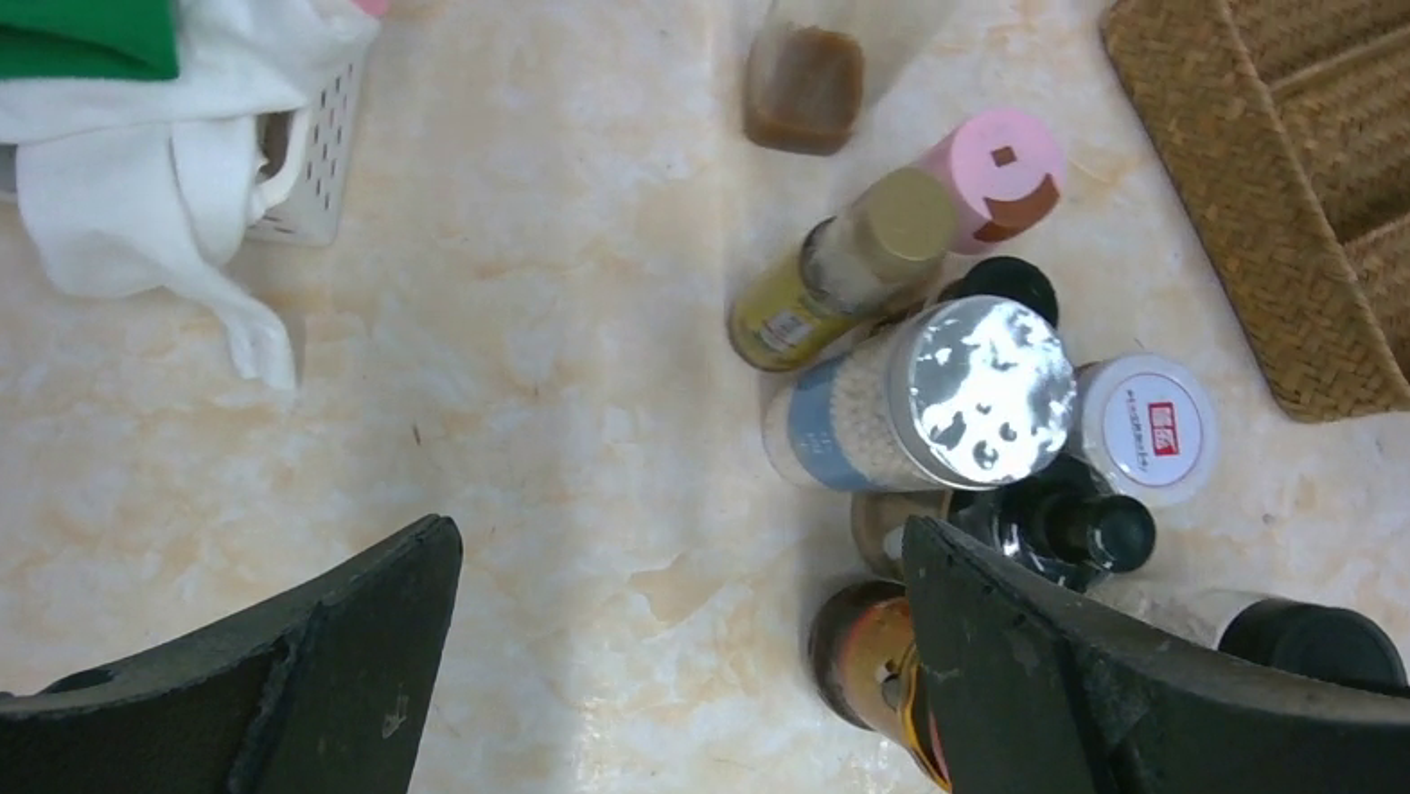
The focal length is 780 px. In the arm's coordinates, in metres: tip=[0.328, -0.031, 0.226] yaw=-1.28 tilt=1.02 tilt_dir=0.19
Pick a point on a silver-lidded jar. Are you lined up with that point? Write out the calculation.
Silver-lidded jar: pixel (978, 387)
Where the gripper would land if lowered vertically: (601, 540)
Offset right in the picture ≈ 0.099 m
Offset up in the picture ≈ 0.045 m
Picture right, in the arm's axes = (cos(yaw), sin(yaw)) = (cos(-1.28), sin(-1.28)) = (0.287, -0.958)
Picture up, in the arm's axes = (-sin(yaw), cos(yaw)) = (0.958, 0.287)
Move = offset right × picture right + offset up × picture up = 0.099 × (0.287, -0.958) + 0.045 × (0.958, 0.287) = (0.072, -0.082) m
New position = tip + move = (0.328, -0.031) + (0.072, -0.082) = (0.400, -0.113) m
Distance to move = √(0.072² + (-0.082)²) = 0.109 m
Lined up (within 0.02 m)? 0.109 ≥ 0.02, so no
